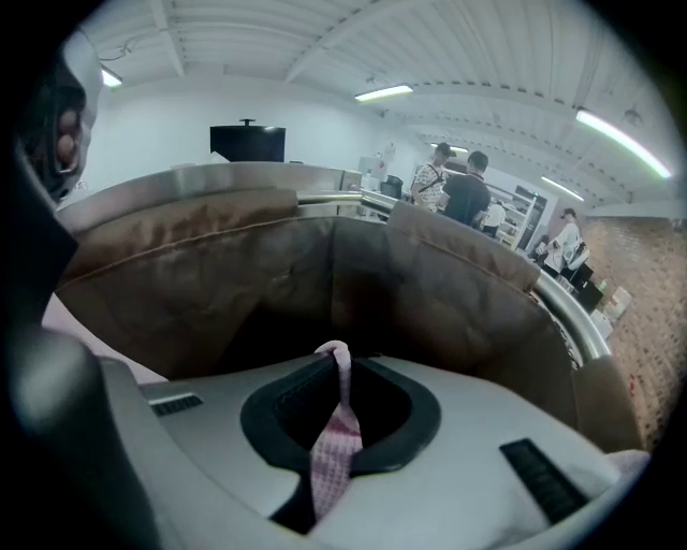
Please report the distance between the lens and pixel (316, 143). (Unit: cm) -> about 288.6 cm
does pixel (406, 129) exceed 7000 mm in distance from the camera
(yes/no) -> no
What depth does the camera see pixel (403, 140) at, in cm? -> about 370.6 cm
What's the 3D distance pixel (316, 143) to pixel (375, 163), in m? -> about 1.427 m
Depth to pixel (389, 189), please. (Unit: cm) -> about 270.1 cm
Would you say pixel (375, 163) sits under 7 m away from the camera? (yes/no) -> yes
